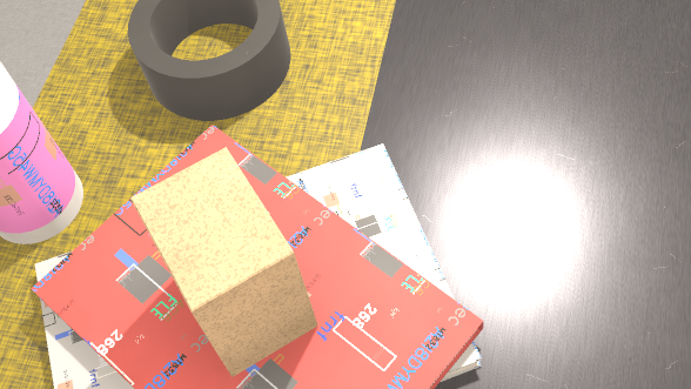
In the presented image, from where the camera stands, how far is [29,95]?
5.474ft

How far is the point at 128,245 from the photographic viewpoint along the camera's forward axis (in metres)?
0.537

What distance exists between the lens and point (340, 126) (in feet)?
1.956

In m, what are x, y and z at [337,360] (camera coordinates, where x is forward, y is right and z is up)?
(0.485, -0.004, -0.092)

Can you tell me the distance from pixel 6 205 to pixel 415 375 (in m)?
0.267

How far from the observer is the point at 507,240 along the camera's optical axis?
539mm

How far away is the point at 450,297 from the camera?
0.498 m

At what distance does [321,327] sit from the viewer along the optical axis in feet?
1.627

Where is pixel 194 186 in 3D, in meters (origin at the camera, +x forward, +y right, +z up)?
(0.443, -0.077, 0.004)

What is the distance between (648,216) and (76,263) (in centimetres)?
35.4

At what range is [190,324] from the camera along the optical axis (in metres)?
0.505

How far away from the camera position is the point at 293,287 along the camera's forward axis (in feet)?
1.458

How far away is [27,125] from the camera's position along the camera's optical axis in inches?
20.01

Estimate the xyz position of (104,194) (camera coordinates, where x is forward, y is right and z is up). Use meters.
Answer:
(0.587, -0.162, 0.000)

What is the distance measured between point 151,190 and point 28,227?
15.3cm
